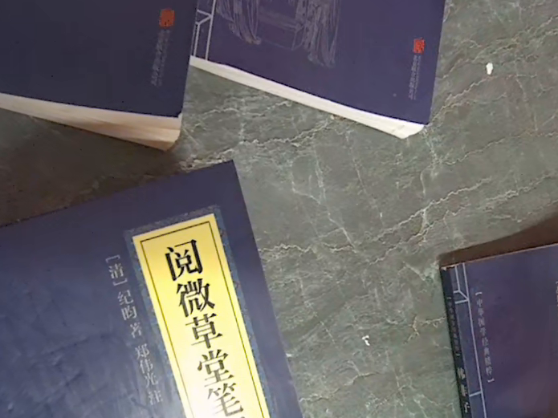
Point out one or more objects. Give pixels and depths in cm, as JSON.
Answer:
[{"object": "book", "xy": [521, 348], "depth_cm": 31.0}]

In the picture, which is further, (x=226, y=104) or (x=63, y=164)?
(x=226, y=104)

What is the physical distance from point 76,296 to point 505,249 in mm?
254

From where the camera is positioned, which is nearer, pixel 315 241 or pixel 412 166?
pixel 315 241

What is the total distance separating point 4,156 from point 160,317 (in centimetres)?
9.0

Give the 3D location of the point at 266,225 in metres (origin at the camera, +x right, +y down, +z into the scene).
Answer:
(-0.006, 0.009, 0.264)

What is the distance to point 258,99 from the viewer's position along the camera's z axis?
0.272 meters

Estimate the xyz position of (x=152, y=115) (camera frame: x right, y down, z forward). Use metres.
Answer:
(-0.048, -0.032, 0.208)

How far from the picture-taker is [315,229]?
0.903 ft

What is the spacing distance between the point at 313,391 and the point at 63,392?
123 millimetres

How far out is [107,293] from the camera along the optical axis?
0.188m

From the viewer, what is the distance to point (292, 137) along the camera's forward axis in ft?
0.910

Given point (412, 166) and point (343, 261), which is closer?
point (343, 261)

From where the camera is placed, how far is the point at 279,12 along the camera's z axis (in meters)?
0.273

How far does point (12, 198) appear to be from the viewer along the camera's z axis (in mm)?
216

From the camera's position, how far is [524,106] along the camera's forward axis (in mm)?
354

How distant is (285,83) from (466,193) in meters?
0.130

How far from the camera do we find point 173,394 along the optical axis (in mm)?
194
